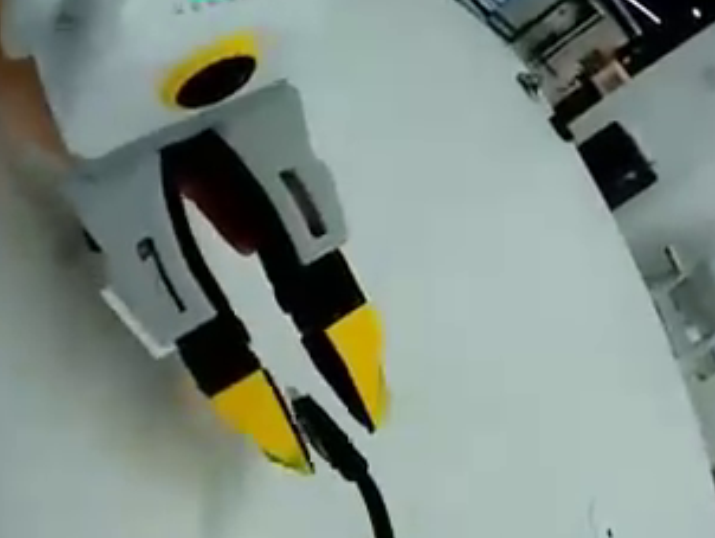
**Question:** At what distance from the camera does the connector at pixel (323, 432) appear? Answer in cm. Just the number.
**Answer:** 17.5

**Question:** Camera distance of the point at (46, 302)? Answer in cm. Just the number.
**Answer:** 18.3

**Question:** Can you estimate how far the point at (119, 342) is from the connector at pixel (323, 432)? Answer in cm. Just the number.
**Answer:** 9.7

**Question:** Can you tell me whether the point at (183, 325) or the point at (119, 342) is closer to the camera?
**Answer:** point at (183, 325)

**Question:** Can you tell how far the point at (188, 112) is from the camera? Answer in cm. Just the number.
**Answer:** 13.4

